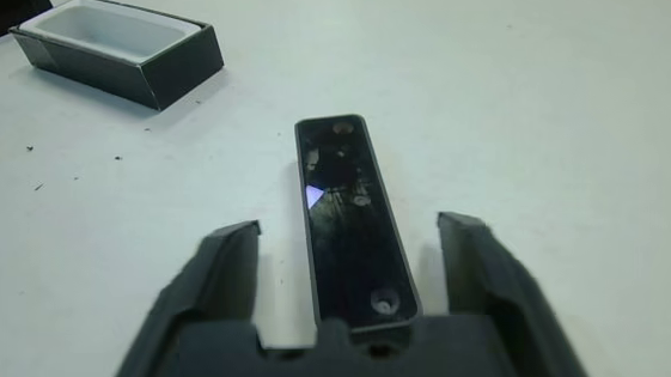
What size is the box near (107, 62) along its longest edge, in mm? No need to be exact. 110 mm
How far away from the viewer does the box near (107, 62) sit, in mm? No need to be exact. 164 mm
